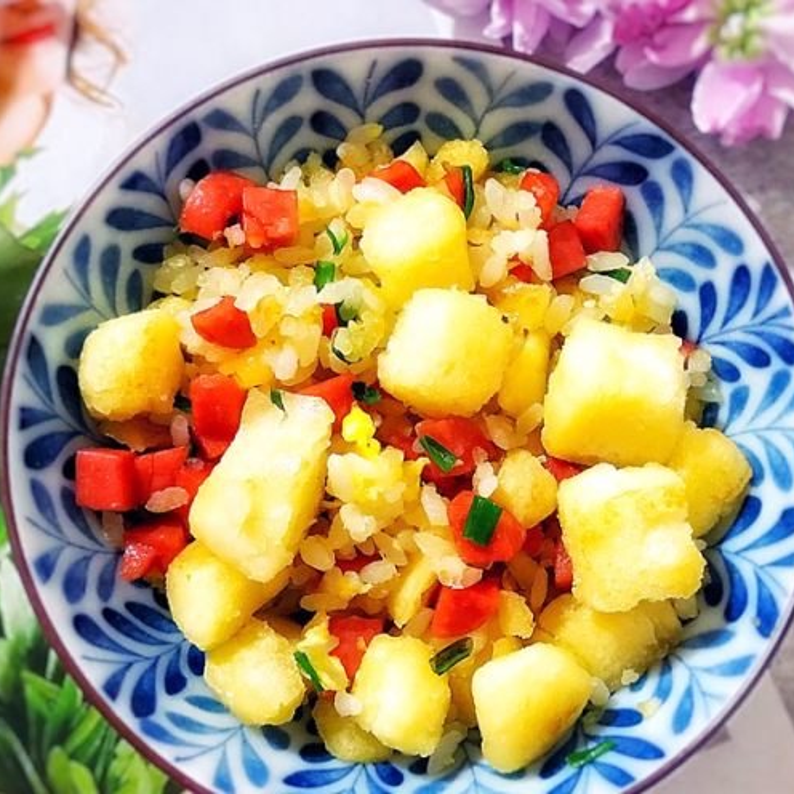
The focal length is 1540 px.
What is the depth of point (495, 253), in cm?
32.0
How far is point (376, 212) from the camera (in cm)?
31.9
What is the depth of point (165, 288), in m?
0.326
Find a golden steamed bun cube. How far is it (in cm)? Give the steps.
Pixel: (266, 485)
Edge pixels: (232, 565), (301, 397)
Span in pixels = √((301 - 232)² + (565 - 397)²) = 182 px
Real span ≈ 3.5 cm
Distance = focal length × real span / span in pixels = 1540 × 3.5 / 182 = 29.6 cm
